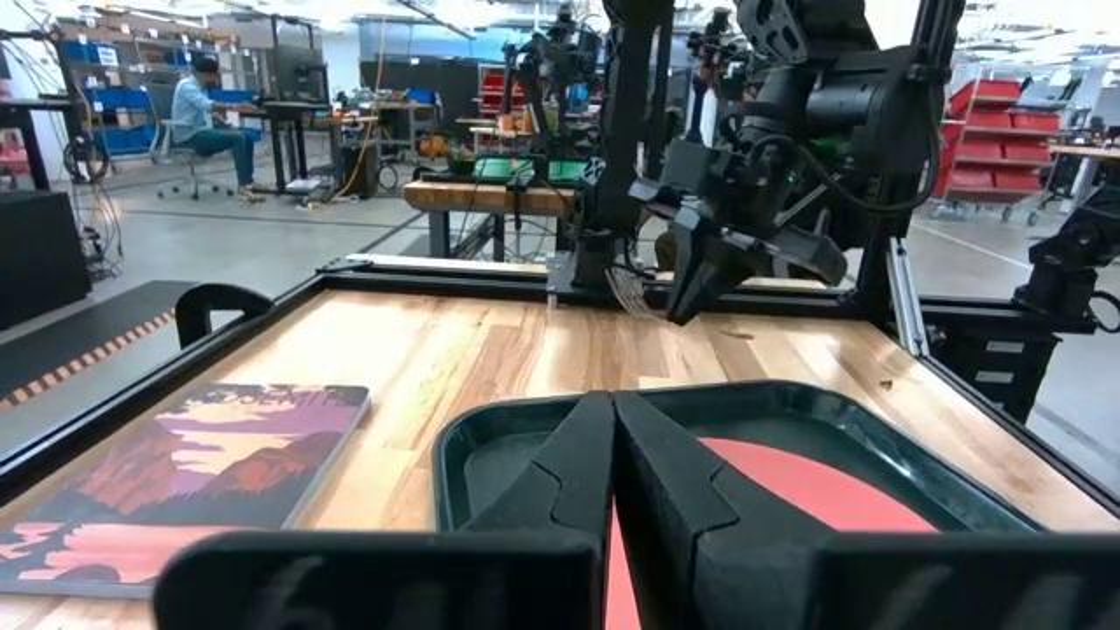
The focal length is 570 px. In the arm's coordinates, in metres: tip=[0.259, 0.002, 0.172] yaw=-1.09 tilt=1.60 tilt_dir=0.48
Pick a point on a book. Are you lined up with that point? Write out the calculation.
Book: at (212, 469)
Where the gripper would land if it went straight down: below the picture
Error right in the picture ≈ -0.247 m
Error up in the picture ≈ 0.234 m
Picture right, in the arm's axes = (cos(yaw), sin(yaw)) = (cos(-1.09), sin(-1.09)) = (0.462, -0.887)
Picture up, in the arm's axes = (-sin(yaw), cos(yaw)) = (0.887, 0.462)
Move = error right × picture right + error up × picture up = -0.247 × (0.462, -0.887) + 0.234 × (0.887, 0.462) = (0.093, 0.327) m
New position = tip + move = (0.259, 0.002) + (0.093, 0.327) = (0.352, 0.329) m
Distance to move = √(0.093² + 0.327²) = 0.340 m
Lined up (within 0.02 m)? 0.340 ≥ 0.02, so no
